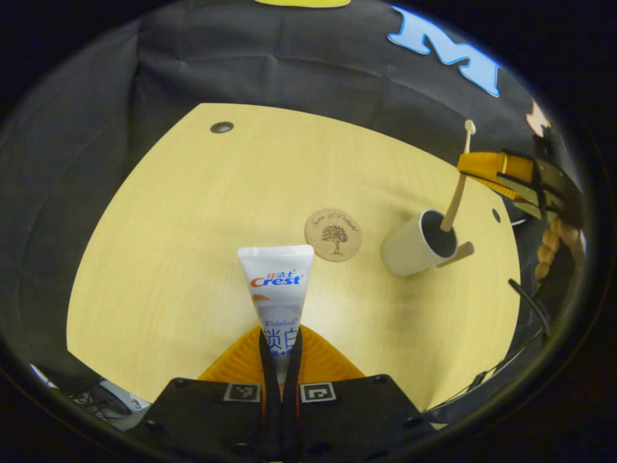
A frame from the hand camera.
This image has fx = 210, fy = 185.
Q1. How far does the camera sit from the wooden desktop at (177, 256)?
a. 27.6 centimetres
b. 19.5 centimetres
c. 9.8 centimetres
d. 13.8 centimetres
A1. a.

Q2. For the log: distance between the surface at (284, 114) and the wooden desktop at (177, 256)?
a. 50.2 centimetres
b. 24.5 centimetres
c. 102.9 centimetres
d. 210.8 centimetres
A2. a.

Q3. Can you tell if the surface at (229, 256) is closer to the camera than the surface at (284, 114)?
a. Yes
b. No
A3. a.

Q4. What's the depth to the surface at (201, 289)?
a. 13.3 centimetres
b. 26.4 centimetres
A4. b.

